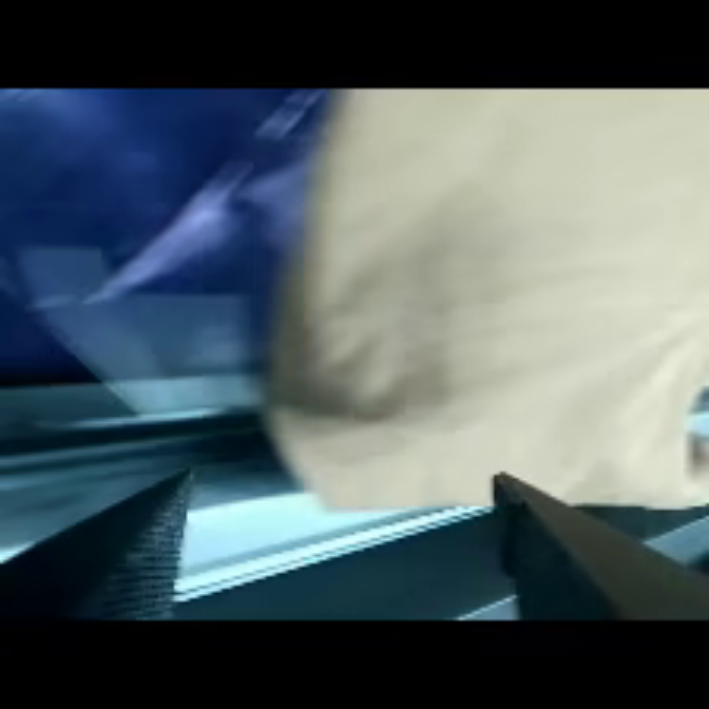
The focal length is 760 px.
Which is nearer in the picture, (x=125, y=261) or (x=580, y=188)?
(x=125, y=261)

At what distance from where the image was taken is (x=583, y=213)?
19.6cm

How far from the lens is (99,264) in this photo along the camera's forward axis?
13.5cm

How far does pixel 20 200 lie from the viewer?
0.120m

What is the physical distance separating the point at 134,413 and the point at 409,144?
0.080 meters

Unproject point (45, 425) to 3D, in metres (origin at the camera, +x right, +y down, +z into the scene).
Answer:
(-0.057, 0.012, 0.152)

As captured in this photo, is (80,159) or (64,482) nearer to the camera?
(80,159)

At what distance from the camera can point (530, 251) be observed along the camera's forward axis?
0.196m

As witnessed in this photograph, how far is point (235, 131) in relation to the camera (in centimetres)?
13.1

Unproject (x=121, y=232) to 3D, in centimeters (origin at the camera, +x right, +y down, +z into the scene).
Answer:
(-3.7, -2.4, 13.3)

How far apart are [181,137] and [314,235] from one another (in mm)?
38

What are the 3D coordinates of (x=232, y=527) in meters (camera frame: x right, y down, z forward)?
(-0.028, 0.045, 0.215)

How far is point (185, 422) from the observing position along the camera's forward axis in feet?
0.571

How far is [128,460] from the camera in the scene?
172 mm

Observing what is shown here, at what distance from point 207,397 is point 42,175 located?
6.7cm

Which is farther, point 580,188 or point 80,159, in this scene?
point 580,188

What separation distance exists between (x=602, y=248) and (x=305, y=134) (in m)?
0.110

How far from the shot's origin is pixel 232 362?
16.9 centimetres

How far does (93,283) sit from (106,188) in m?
0.019

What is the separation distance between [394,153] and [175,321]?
0.180 feet

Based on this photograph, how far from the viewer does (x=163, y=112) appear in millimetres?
122
